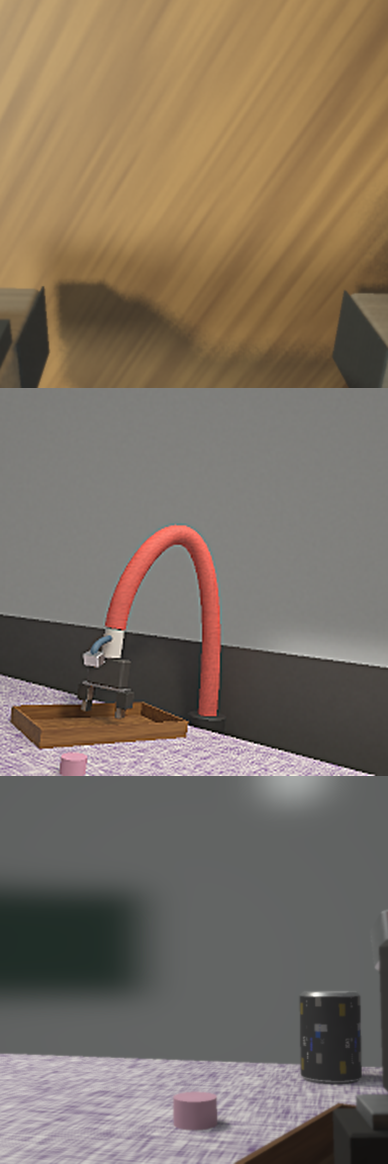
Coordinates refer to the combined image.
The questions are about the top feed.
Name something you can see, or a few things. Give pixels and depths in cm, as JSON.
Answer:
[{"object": "tray", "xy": [142, 173], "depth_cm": 13.1}]

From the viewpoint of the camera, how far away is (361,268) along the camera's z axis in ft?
0.48

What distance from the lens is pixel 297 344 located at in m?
0.15

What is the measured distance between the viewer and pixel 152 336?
145 millimetres

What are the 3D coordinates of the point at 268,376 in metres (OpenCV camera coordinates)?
(0.023, 0.057, 0.153)

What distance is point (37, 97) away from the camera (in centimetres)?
12.3

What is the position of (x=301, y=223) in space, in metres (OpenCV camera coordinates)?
(0.030, 0.008, 0.140)

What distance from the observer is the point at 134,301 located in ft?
0.47

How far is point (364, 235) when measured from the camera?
0.14m

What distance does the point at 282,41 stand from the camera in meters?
0.13

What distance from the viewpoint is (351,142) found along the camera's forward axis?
13.5 centimetres

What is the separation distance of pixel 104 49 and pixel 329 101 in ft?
0.19
